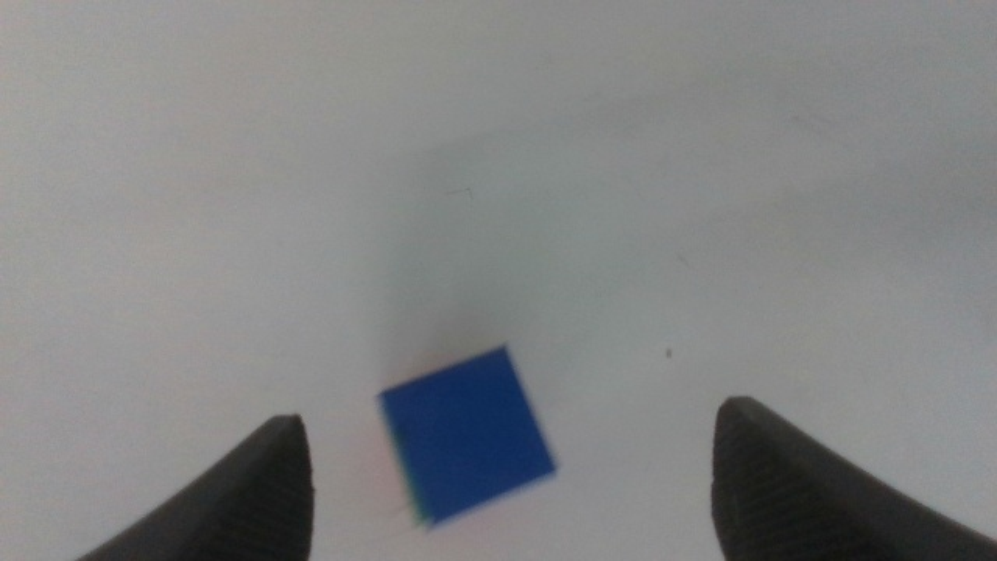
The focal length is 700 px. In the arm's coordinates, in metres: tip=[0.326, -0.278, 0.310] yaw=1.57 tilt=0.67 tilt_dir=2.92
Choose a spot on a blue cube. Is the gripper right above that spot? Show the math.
Blue cube: at (466, 432)
Spot straight below the gripper: (446, 481)
Error right in the image ≈ 0.008 m
Error up in the image ≈ 0.017 m
Image right, in the arm's axes = (cos(yaw), sin(yaw)) = (cos(1.57), sin(1.57)) = (0.001, 1.000)
Image up, in the arm's axes = (-sin(yaw), cos(yaw)) = (-1.000, 0.001)
Move = error right · image right + error up · image up = 0.008 · (0.001, 1.000) + 0.017 · (-1.000, 0.001) = (-0.017, 0.008) m
New position = tip + move = (0.326, -0.278) + (-0.017, 0.008) = (0.309, -0.270) m
Length of the move = √((-0.017)² + 0.008²) = 0.019 m
Lined up (within 0.02 m)? 0.019 < 0.02, so yes
